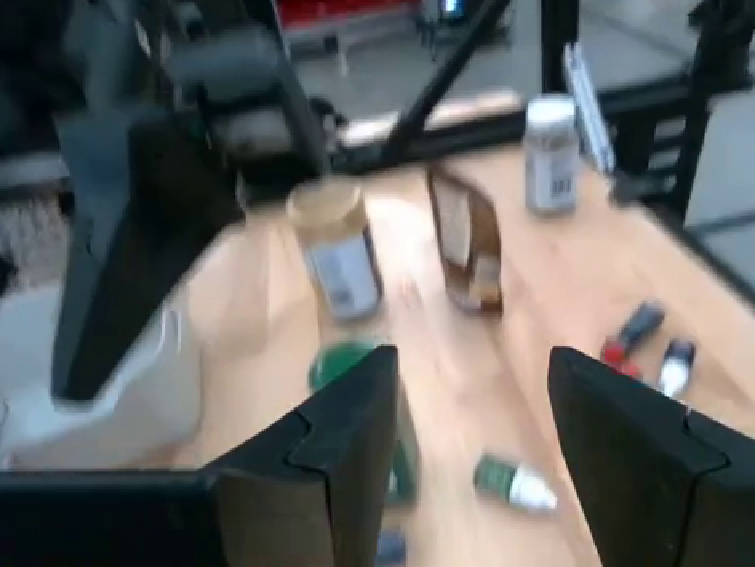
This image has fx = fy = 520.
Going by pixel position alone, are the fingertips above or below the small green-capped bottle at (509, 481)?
In the photo, the fingertips are above the small green-capped bottle at (509, 481).

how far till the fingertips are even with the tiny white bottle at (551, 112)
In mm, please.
414 millimetres more.

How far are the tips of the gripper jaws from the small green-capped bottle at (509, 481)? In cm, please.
roughly 21.8 centimetres

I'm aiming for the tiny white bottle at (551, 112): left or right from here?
I'm going with right.

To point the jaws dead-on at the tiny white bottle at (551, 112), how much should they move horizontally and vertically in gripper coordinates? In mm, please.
The gripper should go 102 millimetres right and 40 millimetres up.

